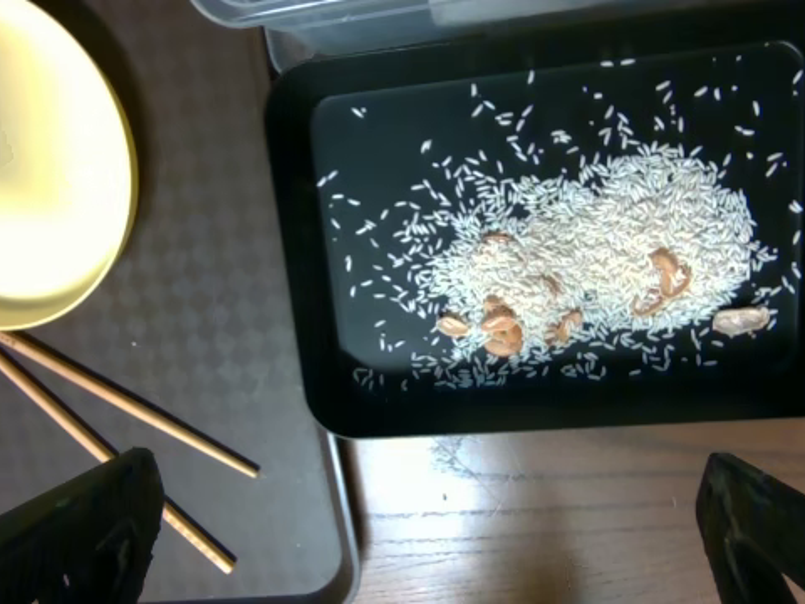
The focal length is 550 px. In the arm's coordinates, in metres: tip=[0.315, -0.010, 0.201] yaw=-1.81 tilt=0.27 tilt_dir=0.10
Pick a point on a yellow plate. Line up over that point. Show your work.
Yellow plate: at (12, 143)
Going straight down, the gripper lands at: (459, 298)
Gap right in the image ~ -0.256 m
Gap up in the image ~ 0.085 m
Image right, in the arm's axes = (cos(yaw), sin(yaw)) = (cos(-1.81), sin(-1.81)) = (-0.237, -0.972)
Image up, in the arm's axes = (-sin(yaw), cos(yaw)) = (0.972, -0.237)
Move = gap right * image right + gap up * image up = -0.256 * (-0.237, -0.972) + 0.085 * (0.972, -0.237) = (0.143, 0.229) m
Goal = tip + move = (0.315, -0.010) + (0.143, 0.229) = (0.458, 0.219) m
Distance to move = sqrt(0.143**2 + 0.229**2) = 0.270 m
Already lined up (within 0.02 m)? 0.270 >= 0.02, so no
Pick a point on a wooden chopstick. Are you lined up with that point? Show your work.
Wooden chopstick: at (183, 525)
Going straight down, the gripper lands at: (459, 298)
Gap right in the image ~ -0.176 m
Gap up in the image ~ -0.154 m
Image right, in the arm's axes = (cos(yaw), sin(yaw)) = (cos(-1.81), sin(-1.81)) = (-0.237, -0.972)
Image up, in the arm's axes = (-sin(yaw), cos(yaw)) = (0.972, -0.237)
Move = gap right * image right + gap up * image up = -0.176 * (-0.237, -0.972) + (-0.154) * (0.972, -0.237) = (-0.108, 0.208) m
Goal = tip + move = (0.315, -0.010) + (-0.108, 0.208) = (0.207, 0.198) m
Distance to move = sqrt((-0.108)**2 + 0.208**2) = 0.234 m
Lined up (within 0.02 m)? 0.234 >= 0.02, so no
